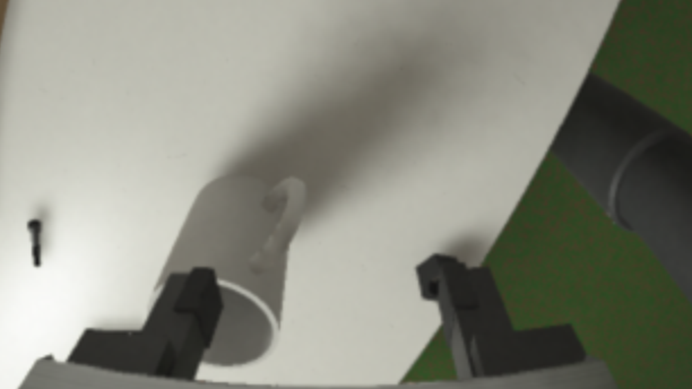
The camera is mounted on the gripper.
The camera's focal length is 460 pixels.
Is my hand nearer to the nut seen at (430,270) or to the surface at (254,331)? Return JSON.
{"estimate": "surface at (254,331)"}
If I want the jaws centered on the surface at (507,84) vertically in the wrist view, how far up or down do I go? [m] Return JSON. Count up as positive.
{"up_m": 0.014}
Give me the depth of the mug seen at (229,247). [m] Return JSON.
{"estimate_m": 0.226}
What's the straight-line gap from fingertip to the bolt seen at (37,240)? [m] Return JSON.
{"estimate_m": 0.306}
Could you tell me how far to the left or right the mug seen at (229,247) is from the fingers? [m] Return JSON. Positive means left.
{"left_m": 0.056}
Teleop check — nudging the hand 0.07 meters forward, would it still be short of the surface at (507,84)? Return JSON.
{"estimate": true}
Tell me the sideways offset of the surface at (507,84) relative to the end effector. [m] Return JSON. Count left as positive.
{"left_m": -0.103}
